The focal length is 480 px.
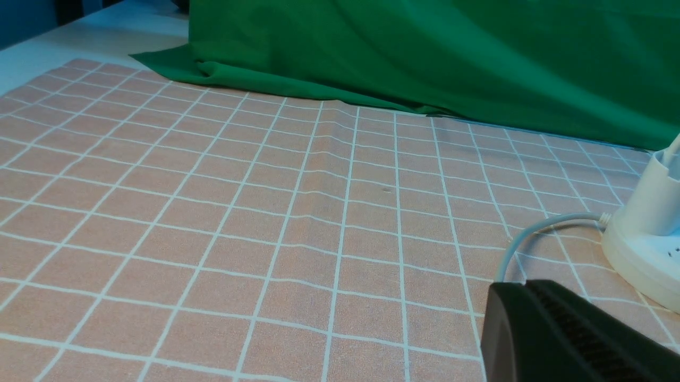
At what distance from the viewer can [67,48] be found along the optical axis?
68.3 cm

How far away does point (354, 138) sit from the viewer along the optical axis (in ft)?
1.813

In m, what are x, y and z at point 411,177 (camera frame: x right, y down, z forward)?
(0.071, -0.020, 0.495)

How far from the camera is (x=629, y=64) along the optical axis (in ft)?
1.942

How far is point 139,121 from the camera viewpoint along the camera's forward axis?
52.1cm

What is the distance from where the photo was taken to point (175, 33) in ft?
2.648

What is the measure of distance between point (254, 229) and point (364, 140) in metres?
0.212

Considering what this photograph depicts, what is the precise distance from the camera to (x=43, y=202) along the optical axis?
0.384 metres

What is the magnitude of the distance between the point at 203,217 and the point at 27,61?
0.421 m

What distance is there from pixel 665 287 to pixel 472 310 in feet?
0.513

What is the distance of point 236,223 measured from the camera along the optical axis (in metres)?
0.393

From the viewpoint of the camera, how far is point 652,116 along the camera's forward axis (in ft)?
2.043

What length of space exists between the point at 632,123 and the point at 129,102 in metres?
0.624

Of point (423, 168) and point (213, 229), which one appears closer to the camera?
point (213, 229)

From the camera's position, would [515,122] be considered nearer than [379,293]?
No

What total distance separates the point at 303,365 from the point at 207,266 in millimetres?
109

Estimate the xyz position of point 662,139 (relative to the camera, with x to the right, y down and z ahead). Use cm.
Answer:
(41.5, -7.4, 62.5)

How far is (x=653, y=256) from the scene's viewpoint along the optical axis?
37.8 centimetres

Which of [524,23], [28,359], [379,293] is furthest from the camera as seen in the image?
[524,23]

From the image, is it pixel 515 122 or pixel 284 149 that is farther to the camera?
pixel 515 122

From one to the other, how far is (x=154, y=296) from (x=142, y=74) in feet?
1.365

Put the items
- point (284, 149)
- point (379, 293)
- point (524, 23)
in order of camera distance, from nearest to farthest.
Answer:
point (379, 293) < point (284, 149) < point (524, 23)

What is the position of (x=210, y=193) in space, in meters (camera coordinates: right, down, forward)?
(-0.116, -0.003, 0.423)
